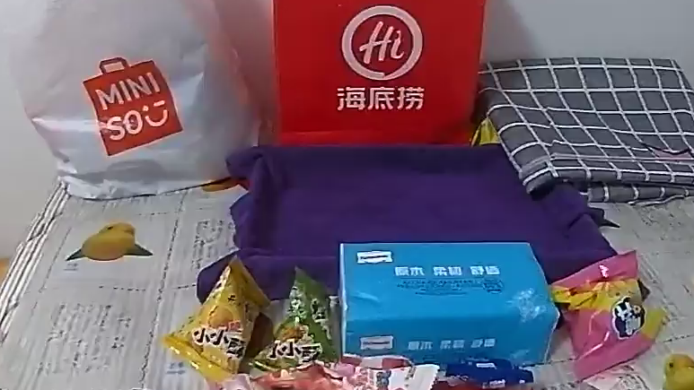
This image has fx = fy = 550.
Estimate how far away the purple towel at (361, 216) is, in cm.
53.4
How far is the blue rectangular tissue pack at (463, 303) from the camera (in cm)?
39.0
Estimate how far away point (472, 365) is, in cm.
36.5
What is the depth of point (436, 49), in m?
0.569
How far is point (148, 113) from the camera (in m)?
0.513
